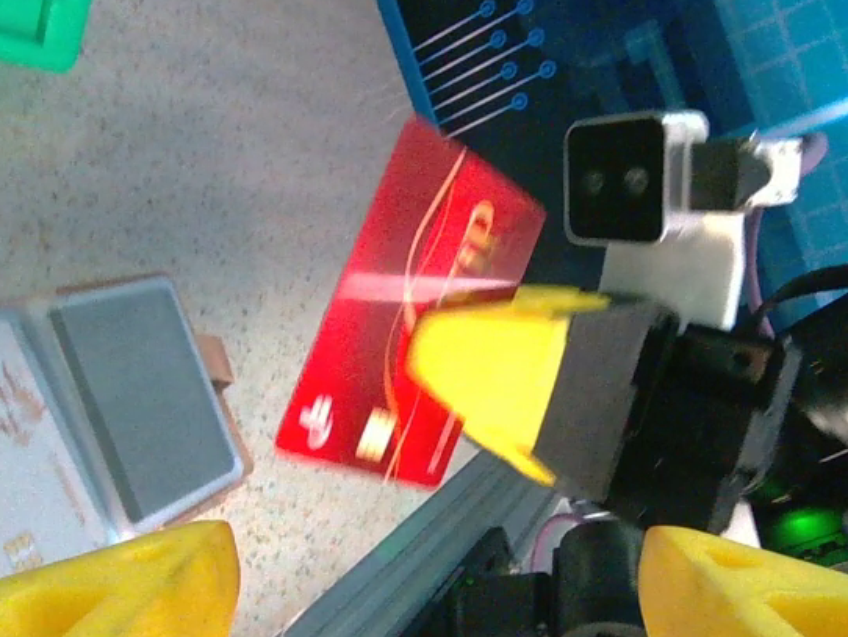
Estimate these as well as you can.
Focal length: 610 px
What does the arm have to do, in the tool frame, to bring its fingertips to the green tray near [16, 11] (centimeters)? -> left by 15.1 centimeters, then up by 7.8 centimeters, then forward by 17.2 centimeters
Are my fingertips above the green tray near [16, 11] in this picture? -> no
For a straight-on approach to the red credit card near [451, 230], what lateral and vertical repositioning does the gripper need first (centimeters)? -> right by 0.3 centimeters, then up by 2.6 centimeters
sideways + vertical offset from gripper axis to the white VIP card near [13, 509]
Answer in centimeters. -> left by 13.5 centimeters, then down by 6.4 centimeters
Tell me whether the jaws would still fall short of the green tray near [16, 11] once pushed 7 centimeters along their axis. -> yes
